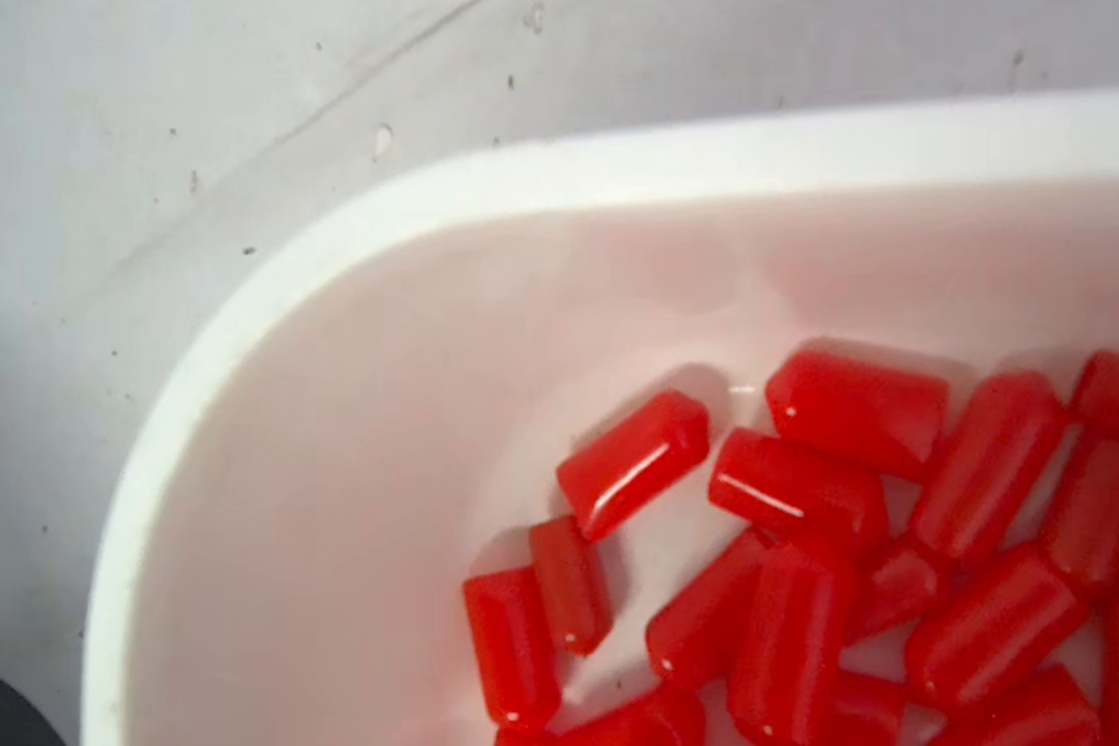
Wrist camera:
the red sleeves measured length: 2.3 cm.
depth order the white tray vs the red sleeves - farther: The red sleeves.
